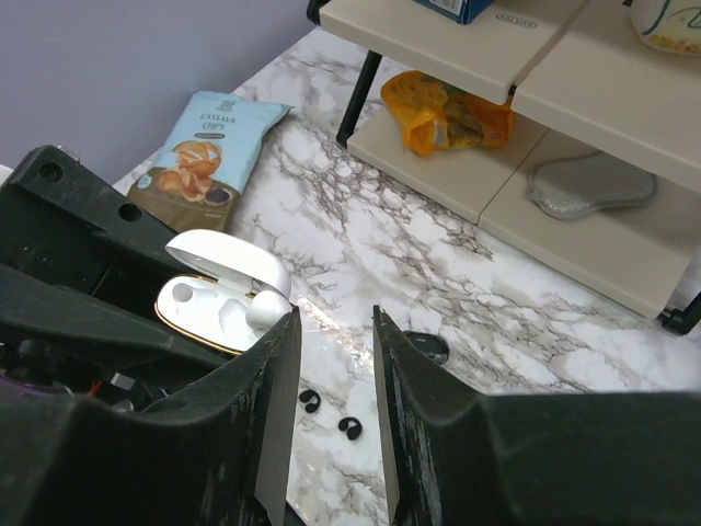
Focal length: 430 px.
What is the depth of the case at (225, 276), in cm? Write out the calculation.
Real size ≈ 4.2 cm
Edge pixels: (197, 338), (242, 240)
Size in the image = √((242 − 197)² + (338 − 240)²) = 108 px
Distance = focal length × real size / size in the image = 430 × 4.2 / 108 = 16.7 cm
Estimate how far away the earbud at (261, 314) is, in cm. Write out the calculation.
Real size ≈ 1.6 cm
Edge pixels: (250, 326), (281, 295)
Size in the image = √((281 − 250)² + (326 − 295)²) = 44 px
Distance = focal length × real size / size in the image = 430 × 1.6 / 44 = 15.6 cm
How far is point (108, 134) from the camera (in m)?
0.69
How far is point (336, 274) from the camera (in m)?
0.58
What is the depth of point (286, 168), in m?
0.68
